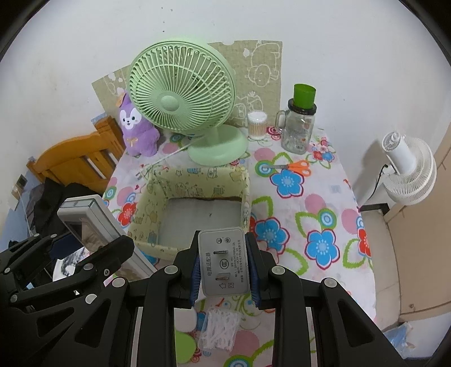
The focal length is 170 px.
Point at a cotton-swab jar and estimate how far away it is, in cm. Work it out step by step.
Position in the image: (257, 124)
Endpoints: (247, 125), (267, 125)
Span in pixels = 267 - 247 = 20 px
True span ≈ 5.5 cm
Depth = focal length · true span / span in pixels = 170 · 5.5 / 20 = 46.8 cm
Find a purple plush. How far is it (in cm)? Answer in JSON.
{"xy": [138, 133], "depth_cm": 45.1}
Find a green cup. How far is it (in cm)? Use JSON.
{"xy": [304, 96], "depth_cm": 31.1}
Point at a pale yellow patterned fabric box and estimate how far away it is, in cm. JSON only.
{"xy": [197, 181], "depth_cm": 33.4}
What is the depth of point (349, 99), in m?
0.403
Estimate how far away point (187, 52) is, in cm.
19.4
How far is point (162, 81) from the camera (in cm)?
22.9
